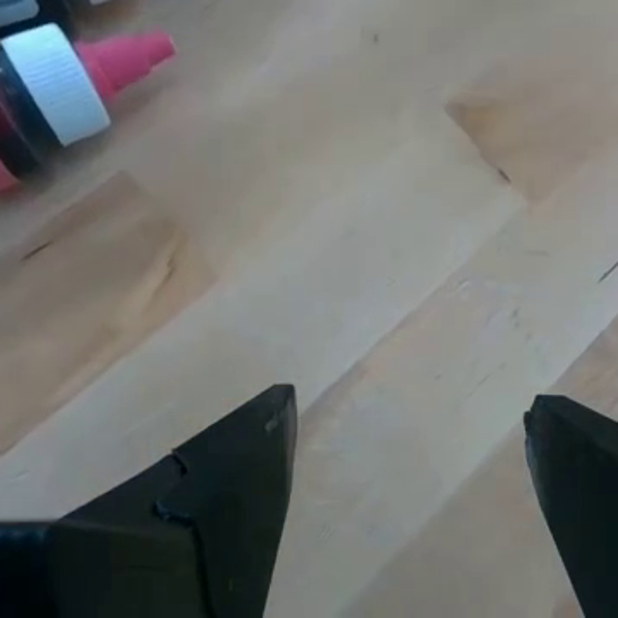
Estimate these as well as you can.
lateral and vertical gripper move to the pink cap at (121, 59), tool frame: 7.4 cm to the left and 6.9 cm up
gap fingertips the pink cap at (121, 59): 11.9 cm
